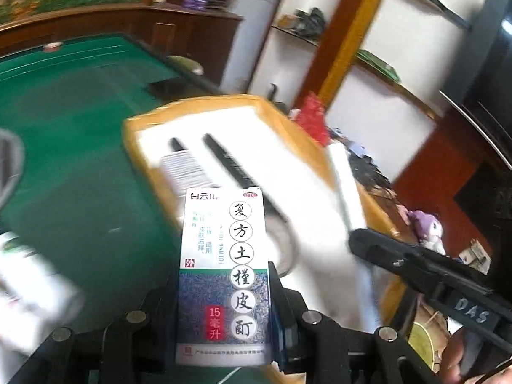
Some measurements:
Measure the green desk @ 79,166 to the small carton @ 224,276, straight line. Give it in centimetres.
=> 23 centimetres
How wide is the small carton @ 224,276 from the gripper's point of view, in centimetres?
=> 3 centimetres
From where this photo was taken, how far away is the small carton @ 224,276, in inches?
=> 4 inches
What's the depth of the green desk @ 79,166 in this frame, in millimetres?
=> 251 millimetres
